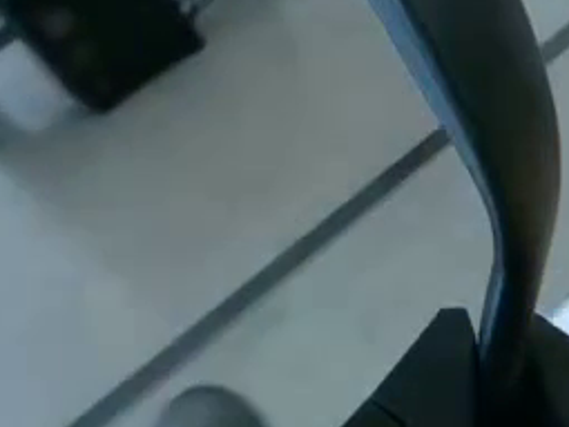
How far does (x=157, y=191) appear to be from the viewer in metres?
2.270

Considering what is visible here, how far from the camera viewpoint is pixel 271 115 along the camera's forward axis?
227.6 cm

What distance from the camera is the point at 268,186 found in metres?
2.051

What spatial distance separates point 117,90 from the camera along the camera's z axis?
2702 mm

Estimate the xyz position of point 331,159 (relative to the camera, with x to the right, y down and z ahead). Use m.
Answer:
(0.134, -0.147, 2.002)

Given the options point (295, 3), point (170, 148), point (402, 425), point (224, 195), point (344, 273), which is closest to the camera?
point (402, 425)

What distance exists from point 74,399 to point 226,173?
72.8 cm

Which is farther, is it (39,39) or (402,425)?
(39,39)

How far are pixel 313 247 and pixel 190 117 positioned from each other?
0.848 meters

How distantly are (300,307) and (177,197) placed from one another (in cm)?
66.0

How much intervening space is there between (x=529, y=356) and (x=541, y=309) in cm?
140.8

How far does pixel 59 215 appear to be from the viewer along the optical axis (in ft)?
7.922

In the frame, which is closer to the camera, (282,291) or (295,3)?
(282,291)

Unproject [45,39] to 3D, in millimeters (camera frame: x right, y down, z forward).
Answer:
(-751, -561, 2515)

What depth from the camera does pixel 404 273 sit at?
1619mm

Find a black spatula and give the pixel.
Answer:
[442, 10]

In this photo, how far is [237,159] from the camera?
2.195 m

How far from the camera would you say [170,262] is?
2.028 meters
